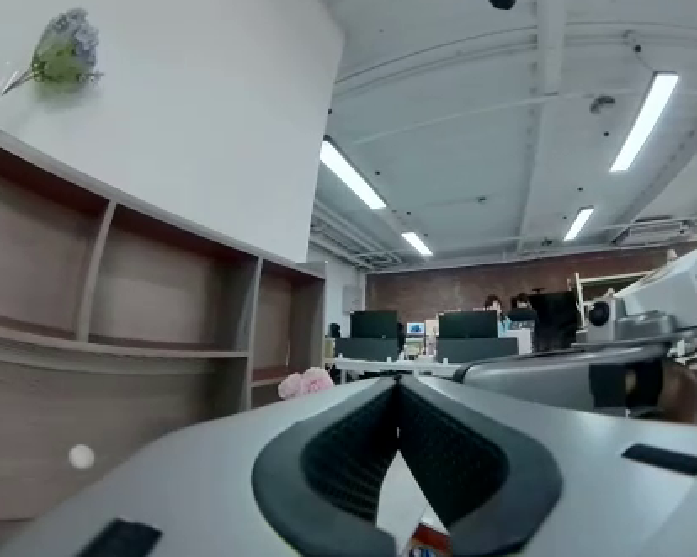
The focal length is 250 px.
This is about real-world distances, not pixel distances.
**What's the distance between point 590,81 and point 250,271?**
258.6 cm

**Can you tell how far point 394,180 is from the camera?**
288.7 cm

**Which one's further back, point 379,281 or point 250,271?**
point 379,281

